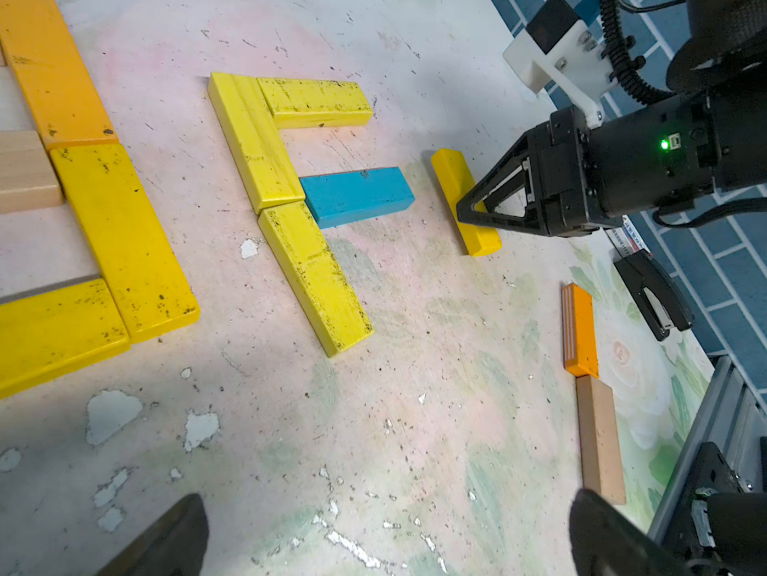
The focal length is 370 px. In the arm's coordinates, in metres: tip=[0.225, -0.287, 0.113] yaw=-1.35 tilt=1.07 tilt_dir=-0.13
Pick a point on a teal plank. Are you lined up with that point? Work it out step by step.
Teal plank: pixel (359, 196)
Where the gripper would land if lowered straight down: (270, 501)
Offset right in the image ≈ 0.030 m
Offset up in the image ≈ 0.173 m
Image right, in the arm's axes = (cos(yaw), sin(yaw)) = (cos(-1.35), sin(-1.35)) = (0.219, -0.976)
Image up, in the arm's axes = (-sin(yaw), cos(yaw)) = (0.976, 0.219)
Move = offset right × image right + offset up × image up = 0.030 × (0.219, -0.976) + 0.173 × (0.976, 0.219) = (0.175, 0.009) m
Goal = tip + move = (0.225, -0.287) + (0.175, 0.009) = (0.400, -0.278) m
Length of the move = √(0.175² + 0.009²) = 0.175 m
Lined up (within 0.02 m)? 0.175 ≥ 0.02, so no
